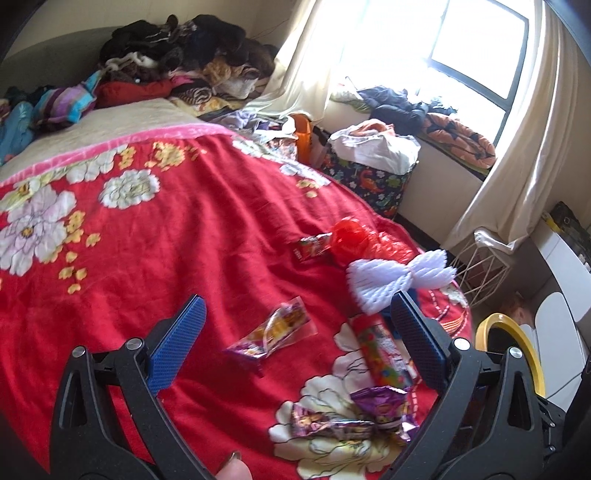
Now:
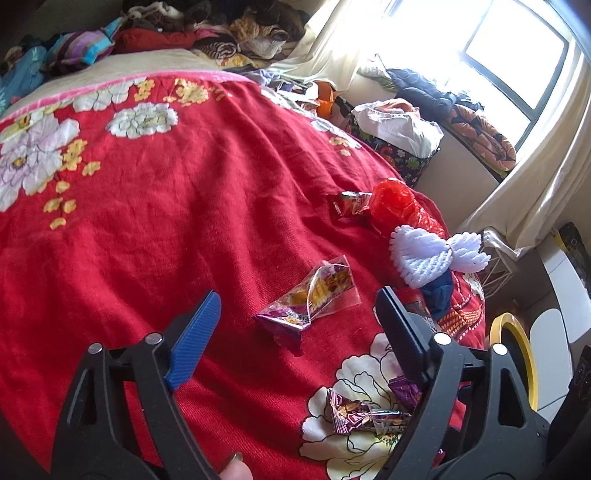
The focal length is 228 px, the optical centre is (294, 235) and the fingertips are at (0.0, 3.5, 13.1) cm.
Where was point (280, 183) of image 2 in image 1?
[245, 241]
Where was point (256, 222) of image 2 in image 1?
[227, 277]
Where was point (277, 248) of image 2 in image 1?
[244, 297]
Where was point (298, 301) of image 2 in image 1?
[259, 336]
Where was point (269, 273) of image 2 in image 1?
[239, 317]
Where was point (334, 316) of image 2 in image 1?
[295, 346]
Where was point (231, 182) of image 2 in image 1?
[204, 246]
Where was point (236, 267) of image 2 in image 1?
[212, 315]
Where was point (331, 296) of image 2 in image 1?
[291, 330]
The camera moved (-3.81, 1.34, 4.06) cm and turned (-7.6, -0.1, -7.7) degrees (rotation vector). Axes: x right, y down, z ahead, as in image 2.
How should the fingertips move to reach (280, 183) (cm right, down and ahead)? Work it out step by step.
Same point in image 1: (245, 241)
Lens distortion: small
Corrected for the turn = (245, 241) rotated by (7.6, 0.1, 7.7) degrees = (247, 204)
Parallax in x = 247 - 280 = -33 px
Pixels from centre = 247 - 294 = -47 px
Depth = (focal length * move right - pixels from centre * move ahead) / parallax = (228 * (-3.81) - (-47) * 4.06) / (-33) = (-868.68 - (-190.82)) / (-33) = -677.86 / (-33) = 20.5 cm
Right of the camera = (x - centre x) * depth / focal length = (280 - 294) * 20.5 / 228 = -1.3 cm
Down from the camera = (y - centre y) * depth / focal length = (183 - 235) * 20.5 / 228 = -4.7 cm
Offset = (right, down, depth) - fingertips = (-1.3, -4.7, 20.5) - (0.0, 3.5, 13.1) = (-1.3, -8.2, 7.4) cm
Would the fingertips close on that exact spot? no
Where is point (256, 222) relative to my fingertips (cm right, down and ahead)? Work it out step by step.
Same point in image 1: (227, 277)
Lens distortion: too large to triangulate
Estimated depth: about 17.3 cm
Right of the camera = (x - centre x) * depth / focal length = (256 - 294) * 17.3 / 228 = -2.9 cm
Down from the camera = (y - centre y) * depth / focal length = (222 - 235) * 17.3 / 228 = -1.0 cm
Offset = (right, down, depth) - fingertips = (-2.9, -1.0, 17.3) - (0.0, 3.5, 13.1) = (-2.9, -4.5, 4.2) cm
Would the fingertips close on that exact spot? no
